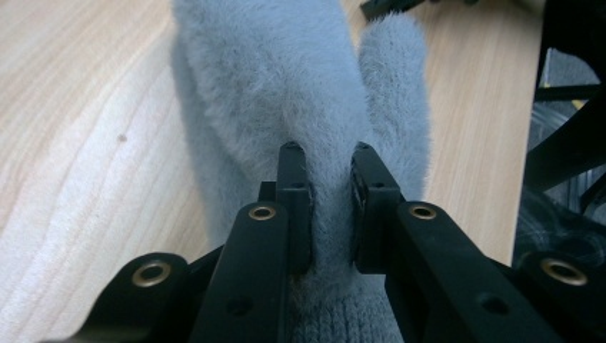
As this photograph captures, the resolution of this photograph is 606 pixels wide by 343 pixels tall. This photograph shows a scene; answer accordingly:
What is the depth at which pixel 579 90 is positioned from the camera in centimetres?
123.3

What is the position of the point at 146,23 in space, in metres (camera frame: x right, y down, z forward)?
(-0.095, -0.090, 0.187)

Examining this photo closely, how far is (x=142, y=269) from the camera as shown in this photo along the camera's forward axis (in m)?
0.06

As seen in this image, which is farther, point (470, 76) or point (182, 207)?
point (470, 76)

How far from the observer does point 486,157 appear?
0.709 feet

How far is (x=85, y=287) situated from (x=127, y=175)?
0.177 ft

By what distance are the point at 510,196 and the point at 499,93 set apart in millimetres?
85

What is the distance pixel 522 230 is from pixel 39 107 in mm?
379

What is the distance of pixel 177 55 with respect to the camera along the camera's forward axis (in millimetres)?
184

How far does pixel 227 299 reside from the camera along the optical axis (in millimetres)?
52

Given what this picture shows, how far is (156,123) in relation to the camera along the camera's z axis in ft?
0.55

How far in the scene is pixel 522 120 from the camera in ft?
0.78

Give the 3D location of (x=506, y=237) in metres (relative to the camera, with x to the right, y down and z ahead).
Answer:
(0.131, 0.043, 0.198)

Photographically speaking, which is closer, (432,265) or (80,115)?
(432,265)

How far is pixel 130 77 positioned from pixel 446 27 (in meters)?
0.24

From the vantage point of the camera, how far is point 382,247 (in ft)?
0.29

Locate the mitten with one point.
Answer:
[286,86]
